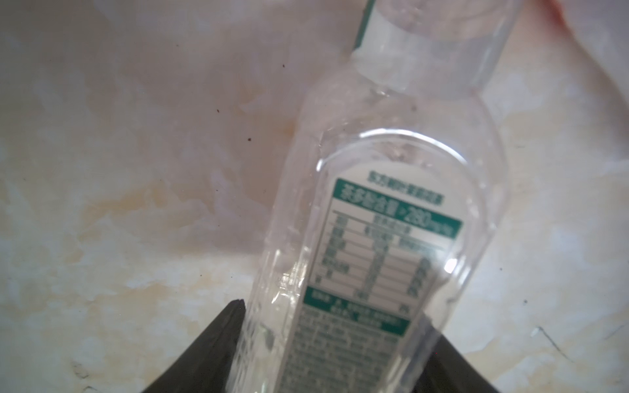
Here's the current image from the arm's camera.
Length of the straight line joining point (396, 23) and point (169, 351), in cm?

Approximately 21.0 cm.

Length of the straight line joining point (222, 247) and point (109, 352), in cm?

Approximately 10.9 cm.

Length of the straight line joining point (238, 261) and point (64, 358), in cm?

Approximately 14.1 cm.

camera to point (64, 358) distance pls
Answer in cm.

I'd estimate 14.4 cm.

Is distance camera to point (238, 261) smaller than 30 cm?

Yes

